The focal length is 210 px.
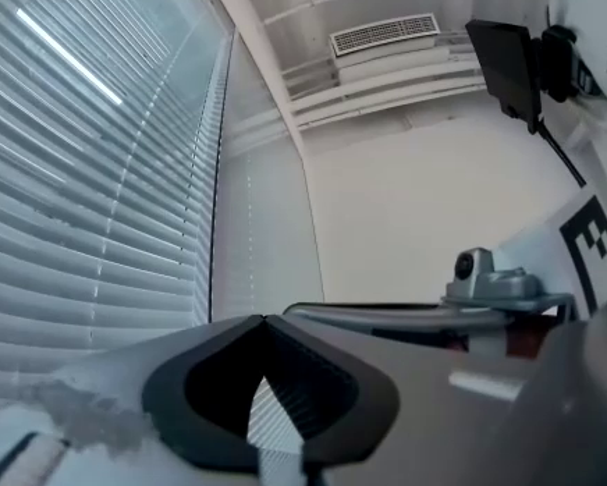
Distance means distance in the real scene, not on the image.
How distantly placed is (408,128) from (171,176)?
2.393 meters

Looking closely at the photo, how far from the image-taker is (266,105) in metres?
0.930

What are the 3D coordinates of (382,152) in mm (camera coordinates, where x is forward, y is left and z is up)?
(1930, -798, 853)

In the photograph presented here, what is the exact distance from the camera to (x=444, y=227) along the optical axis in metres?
1.662

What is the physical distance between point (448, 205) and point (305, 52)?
204.1cm

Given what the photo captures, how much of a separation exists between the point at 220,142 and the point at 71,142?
0.347 meters

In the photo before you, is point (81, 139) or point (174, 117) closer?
point (81, 139)

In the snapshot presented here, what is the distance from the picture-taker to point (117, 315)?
166mm

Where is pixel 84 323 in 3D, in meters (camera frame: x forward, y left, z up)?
(0.128, 0.194, -0.087)

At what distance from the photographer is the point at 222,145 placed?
1.453 ft

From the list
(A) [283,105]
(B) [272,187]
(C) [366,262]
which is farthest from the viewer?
(C) [366,262]

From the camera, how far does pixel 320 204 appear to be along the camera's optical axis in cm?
188.3

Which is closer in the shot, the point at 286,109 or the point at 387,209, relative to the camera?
the point at 286,109

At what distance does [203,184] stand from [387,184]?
5.934 ft

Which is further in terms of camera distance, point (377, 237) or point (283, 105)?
point (377, 237)

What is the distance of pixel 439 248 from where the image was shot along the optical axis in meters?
1.631

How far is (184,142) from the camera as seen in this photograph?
12.08 inches

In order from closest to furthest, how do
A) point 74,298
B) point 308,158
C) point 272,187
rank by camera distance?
point 74,298 → point 272,187 → point 308,158

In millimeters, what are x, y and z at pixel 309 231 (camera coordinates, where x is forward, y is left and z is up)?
(1415, -43, 73)

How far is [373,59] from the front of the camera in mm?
1416

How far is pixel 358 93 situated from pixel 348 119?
49.9cm

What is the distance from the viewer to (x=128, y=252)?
7.53 inches

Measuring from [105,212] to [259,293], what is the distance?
41.8cm
